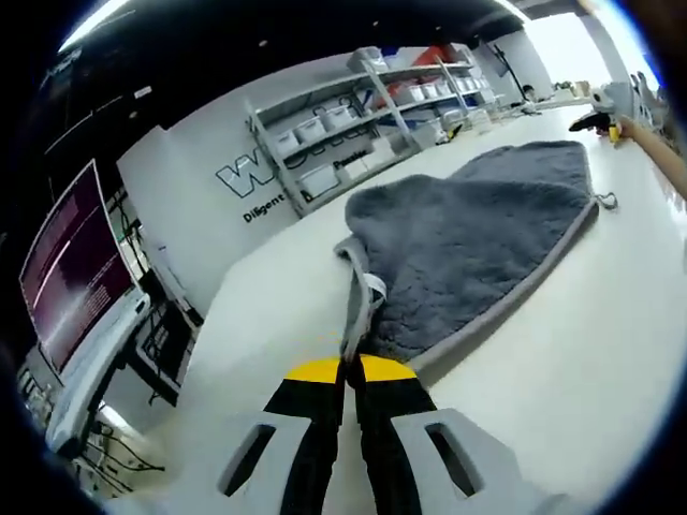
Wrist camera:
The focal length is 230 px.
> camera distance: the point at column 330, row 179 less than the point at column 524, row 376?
no
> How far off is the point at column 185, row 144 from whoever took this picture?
~196.6 centimeters
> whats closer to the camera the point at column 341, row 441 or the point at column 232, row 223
the point at column 341, row 441
